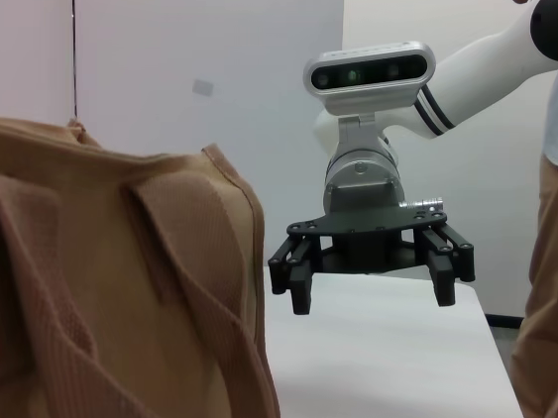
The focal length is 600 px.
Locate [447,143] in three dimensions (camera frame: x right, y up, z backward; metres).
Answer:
(0.613, 0.241, -2.202)

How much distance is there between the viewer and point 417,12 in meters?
2.069

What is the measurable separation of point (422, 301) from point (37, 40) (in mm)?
636

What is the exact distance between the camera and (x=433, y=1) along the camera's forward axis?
6.733 feet

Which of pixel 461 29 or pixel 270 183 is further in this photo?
pixel 461 29

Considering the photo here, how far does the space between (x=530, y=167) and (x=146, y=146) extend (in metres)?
1.657

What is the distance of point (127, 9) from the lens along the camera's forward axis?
90.7 cm

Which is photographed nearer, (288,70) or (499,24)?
(288,70)

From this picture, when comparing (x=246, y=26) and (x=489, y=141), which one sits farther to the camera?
(x=489, y=141)

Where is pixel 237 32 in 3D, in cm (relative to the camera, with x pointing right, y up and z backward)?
(-6.2, 26.2, -89.5)

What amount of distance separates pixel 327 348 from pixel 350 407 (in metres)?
0.124

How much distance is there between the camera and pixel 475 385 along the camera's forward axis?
596 millimetres

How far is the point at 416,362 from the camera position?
643 millimetres

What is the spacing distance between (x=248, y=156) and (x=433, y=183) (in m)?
1.454

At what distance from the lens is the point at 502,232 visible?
2261 millimetres

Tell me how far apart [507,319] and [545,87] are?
2.851 feet

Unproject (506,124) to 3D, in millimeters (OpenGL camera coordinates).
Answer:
(809, 302, -2154)

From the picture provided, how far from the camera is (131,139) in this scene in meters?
0.956

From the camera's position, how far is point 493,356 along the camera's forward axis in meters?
0.663

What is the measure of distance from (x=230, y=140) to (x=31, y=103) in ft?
0.934

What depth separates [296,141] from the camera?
91.8cm
